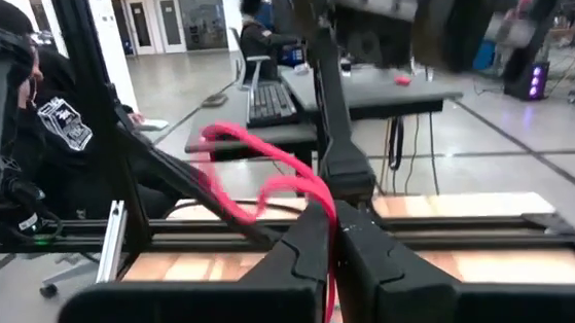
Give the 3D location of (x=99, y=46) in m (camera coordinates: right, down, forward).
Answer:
(-0.266, -0.162, 0.473)

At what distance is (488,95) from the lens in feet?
14.889

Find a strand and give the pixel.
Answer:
(330, 299)

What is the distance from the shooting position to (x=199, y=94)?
13.816ft

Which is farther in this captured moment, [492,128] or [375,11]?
[492,128]

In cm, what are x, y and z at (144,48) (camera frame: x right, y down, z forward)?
(-228.2, -180.1, 534.7)

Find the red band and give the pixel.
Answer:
(331,216)

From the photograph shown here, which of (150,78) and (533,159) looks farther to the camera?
(150,78)

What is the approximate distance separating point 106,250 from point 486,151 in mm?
3175

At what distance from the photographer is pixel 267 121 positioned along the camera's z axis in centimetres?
98.0

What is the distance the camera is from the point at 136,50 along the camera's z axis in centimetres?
536.6

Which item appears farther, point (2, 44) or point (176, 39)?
point (176, 39)

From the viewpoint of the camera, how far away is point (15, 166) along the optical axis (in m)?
0.593

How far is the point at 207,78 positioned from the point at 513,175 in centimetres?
400.5

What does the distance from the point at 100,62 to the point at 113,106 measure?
0.064 metres

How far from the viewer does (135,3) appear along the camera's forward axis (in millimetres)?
5057

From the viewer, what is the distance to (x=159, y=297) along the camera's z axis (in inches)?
1.41

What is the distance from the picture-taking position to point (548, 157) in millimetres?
2751

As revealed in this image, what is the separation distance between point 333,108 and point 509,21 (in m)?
0.360
